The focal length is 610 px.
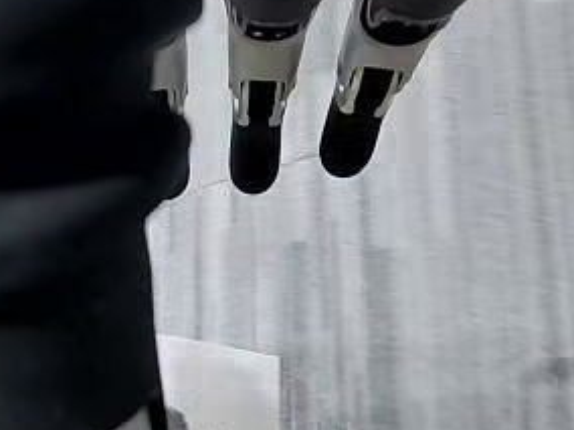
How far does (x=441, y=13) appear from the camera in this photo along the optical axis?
0.379ft

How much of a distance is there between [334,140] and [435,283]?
1.495ft

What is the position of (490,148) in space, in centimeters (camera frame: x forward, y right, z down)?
(61.2, 18.8, -6.0)

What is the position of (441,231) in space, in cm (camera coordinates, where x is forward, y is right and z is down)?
(61.7, 14.7, 1.7)

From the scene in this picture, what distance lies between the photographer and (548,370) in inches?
20.98

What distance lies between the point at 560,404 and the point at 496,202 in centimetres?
18.6

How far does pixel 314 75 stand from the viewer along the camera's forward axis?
29.58 inches

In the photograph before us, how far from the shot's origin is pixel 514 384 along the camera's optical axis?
54.3 centimetres

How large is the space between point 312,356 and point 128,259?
610mm

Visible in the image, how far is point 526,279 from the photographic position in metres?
0.563

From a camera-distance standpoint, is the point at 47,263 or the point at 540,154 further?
the point at 540,154

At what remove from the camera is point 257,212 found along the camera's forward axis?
2.462 feet

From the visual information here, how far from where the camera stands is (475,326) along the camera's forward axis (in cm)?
57.4

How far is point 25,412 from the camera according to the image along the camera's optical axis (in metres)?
0.059

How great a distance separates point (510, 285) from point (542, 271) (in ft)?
0.093

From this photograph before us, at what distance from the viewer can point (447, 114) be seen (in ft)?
2.115

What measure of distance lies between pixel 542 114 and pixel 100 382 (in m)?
0.595

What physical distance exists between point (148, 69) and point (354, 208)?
0.624m

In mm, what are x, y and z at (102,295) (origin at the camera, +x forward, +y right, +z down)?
(62, -19, 8)

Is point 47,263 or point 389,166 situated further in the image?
point 389,166
